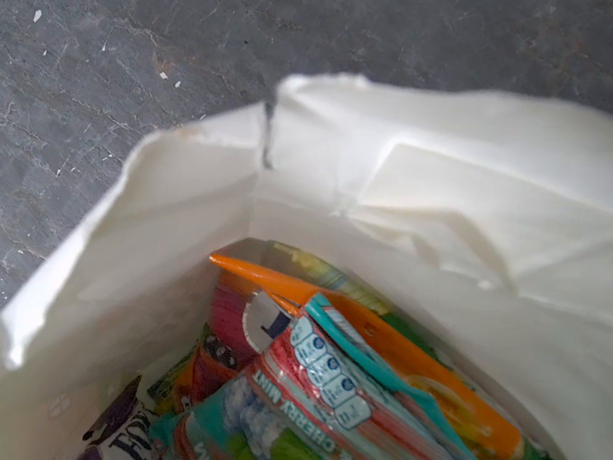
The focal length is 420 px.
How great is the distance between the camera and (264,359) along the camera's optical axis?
0.167 meters

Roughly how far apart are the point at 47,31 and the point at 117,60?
7.1 cm

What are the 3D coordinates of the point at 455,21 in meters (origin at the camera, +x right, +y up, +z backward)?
(0.095, 0.132, -0.345)

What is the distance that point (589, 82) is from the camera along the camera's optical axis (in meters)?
0.341

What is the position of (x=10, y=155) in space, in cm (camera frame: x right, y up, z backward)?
(-24.4, 6.0, -31.1)

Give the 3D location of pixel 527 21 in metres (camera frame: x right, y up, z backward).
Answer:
(0.139, 0.126, -0.347)

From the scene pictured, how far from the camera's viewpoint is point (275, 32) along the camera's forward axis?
1.112 feet

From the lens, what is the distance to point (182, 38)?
1.100 ft

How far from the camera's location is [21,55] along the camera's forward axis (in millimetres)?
328

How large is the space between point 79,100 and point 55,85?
1.04 inches

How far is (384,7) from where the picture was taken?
1.133 ft

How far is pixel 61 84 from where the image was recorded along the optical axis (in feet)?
1.065

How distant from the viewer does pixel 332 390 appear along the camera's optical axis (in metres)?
0.156

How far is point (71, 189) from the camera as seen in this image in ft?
1.012
